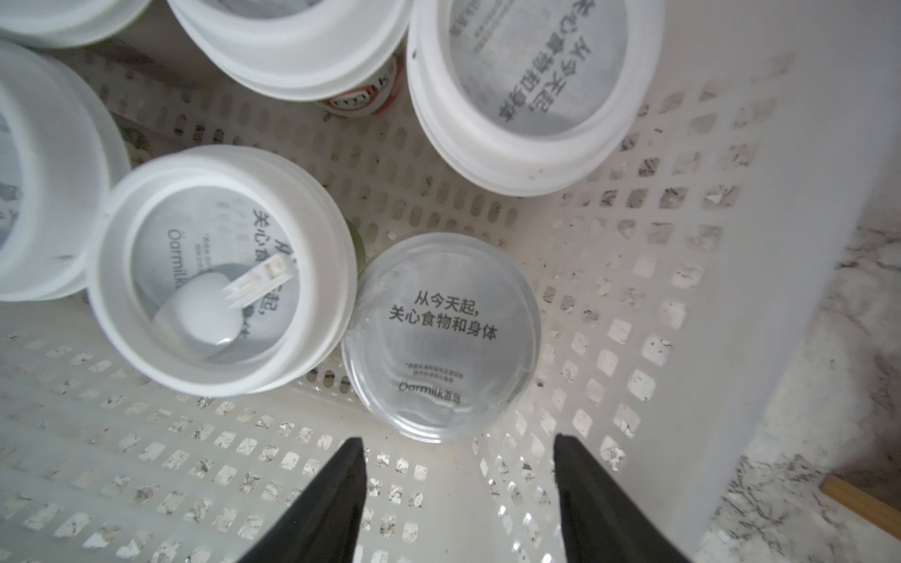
- lateral correction for the flat-lidded yogurt cup at [441, 336]: left 0.5 centimeters
- Hand cam up/down from the tool axis for the flat-lidded yogurt cup at [441, 336]: up
- the flat-lidded yogurt cup at [441, 336] approach depth from the jaw tips: 2.7 centimeters
